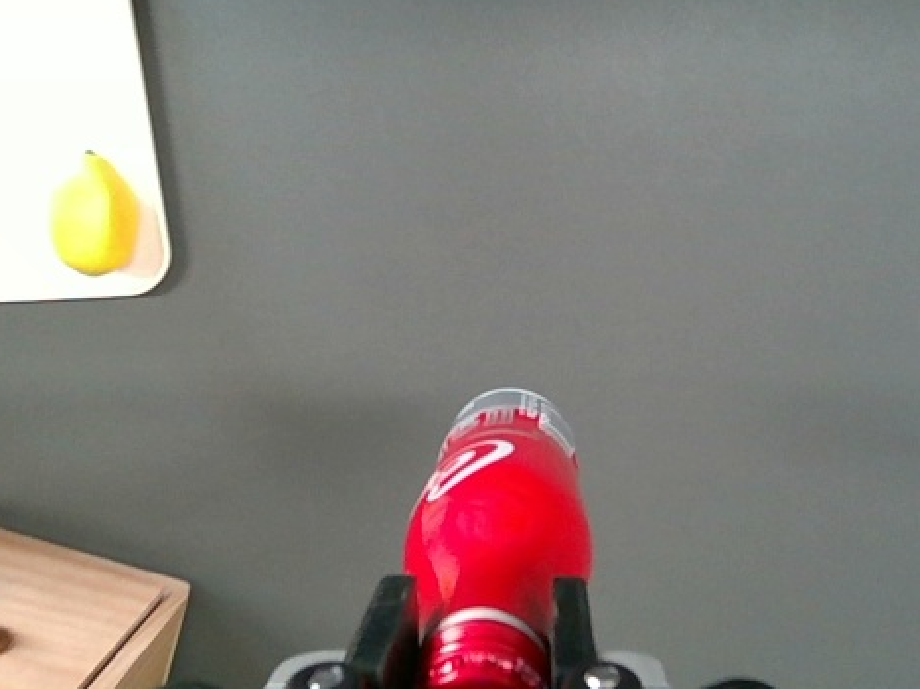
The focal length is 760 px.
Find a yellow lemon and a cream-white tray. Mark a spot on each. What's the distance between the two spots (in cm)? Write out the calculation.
Yellow lemon: at (97, 204), depth ≈ 51.5 cm
Cream-white tray: at (8, 40), depth ≈ 52.3 cm
Offset in the image plane ≈ 13.4 cm
Depth offset = 52.3 − 51.5 = 0.8 cm
Distance = √(offset in the image plane² + depth offset²) = √(13.4² + 0.8²) = 13.4 cm
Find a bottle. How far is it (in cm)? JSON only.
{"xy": [496, 530], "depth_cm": 17.5}
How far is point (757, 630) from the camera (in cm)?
65.7
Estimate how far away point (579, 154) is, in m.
0.55
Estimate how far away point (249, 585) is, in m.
0.64
